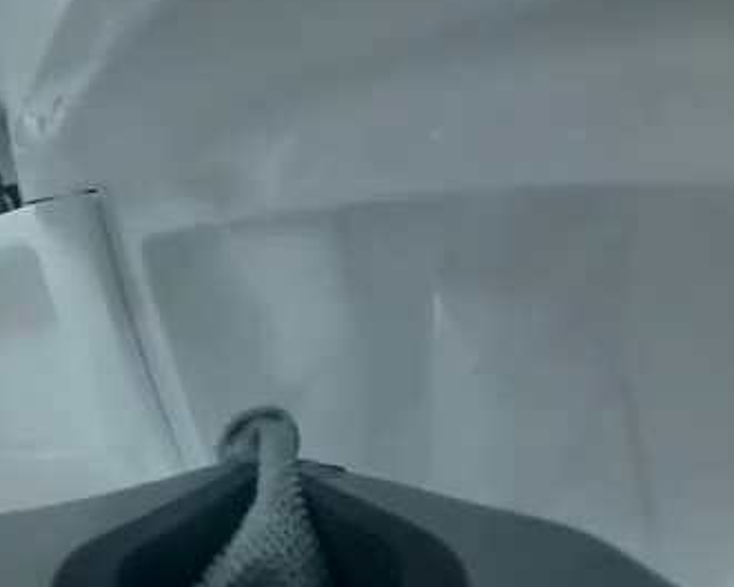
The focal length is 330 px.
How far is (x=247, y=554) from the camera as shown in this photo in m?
0.07

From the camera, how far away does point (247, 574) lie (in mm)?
63

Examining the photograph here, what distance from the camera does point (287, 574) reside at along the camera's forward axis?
6.7cm

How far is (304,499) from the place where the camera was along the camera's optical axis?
0.275 ft

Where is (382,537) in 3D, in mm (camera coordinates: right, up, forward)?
(6, -50, 62)

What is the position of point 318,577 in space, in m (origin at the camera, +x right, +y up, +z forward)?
(-0.008, -0.073, 0.071)

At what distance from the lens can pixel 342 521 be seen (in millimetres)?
71

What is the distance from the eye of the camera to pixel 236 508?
75 mm

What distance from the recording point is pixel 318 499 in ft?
0.26

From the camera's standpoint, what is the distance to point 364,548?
0.214 feet

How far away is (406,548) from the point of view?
0.06 m

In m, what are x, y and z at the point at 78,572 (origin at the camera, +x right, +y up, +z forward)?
(-0.043, -0.047, 0.031)
